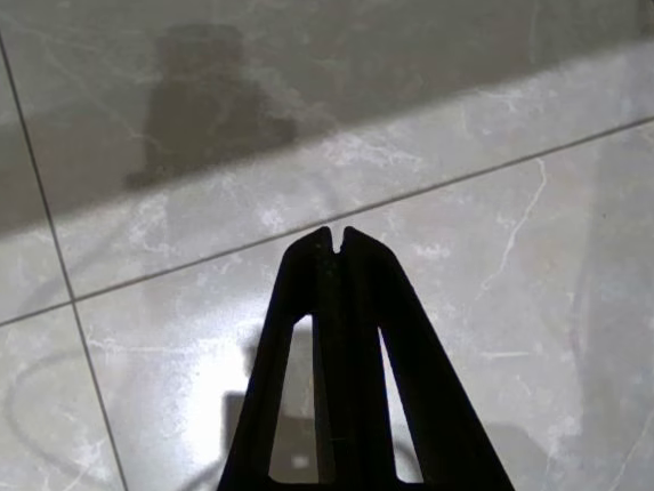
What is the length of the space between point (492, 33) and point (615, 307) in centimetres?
28.1

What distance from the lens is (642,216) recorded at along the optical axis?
2.313 ft

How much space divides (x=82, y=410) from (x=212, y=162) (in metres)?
0.252

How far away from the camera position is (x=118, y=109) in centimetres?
69.5

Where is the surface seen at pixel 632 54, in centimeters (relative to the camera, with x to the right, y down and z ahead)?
(28.7, -18.0, 73.9)

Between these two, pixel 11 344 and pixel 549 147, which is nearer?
pixel 11 344

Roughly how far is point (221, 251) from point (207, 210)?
41mm

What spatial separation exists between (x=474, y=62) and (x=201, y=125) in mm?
264

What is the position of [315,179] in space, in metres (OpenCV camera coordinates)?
(-0.012, -0.060, 0.693)

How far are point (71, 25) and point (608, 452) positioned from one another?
0.629 metres

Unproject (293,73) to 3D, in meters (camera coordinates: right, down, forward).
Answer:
(-0.033, -0.161, 0.714)

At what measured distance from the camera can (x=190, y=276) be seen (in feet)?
2.183

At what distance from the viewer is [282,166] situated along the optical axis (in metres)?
0.694

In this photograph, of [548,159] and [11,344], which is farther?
[548,159]

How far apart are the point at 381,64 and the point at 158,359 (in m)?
0.345

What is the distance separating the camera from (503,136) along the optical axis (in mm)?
714

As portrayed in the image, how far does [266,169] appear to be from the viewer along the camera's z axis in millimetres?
692

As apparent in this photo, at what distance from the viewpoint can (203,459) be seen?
2.067 ft

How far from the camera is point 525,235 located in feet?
2.279

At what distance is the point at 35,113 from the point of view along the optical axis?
0.688m
